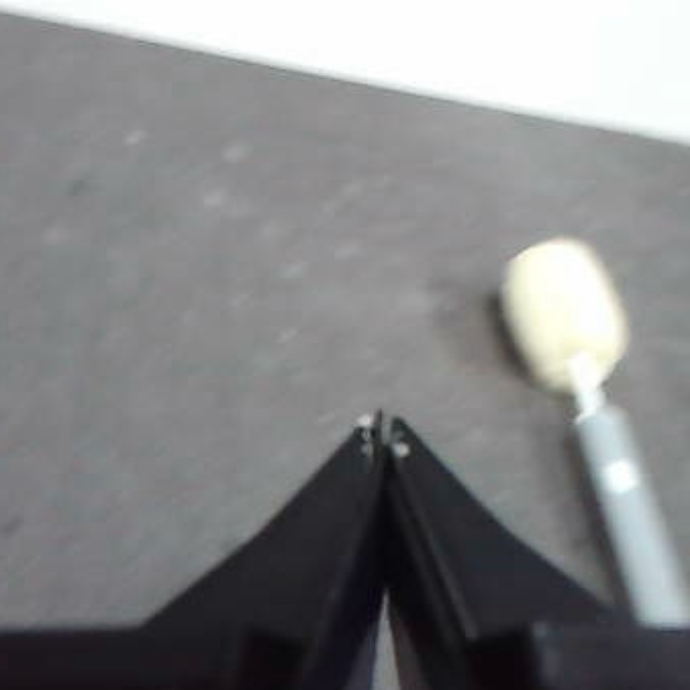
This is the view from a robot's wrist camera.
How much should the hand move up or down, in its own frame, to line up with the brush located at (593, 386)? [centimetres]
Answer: down by 13.2 centimetres
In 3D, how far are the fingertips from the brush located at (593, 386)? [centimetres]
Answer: 31.2 centimetres
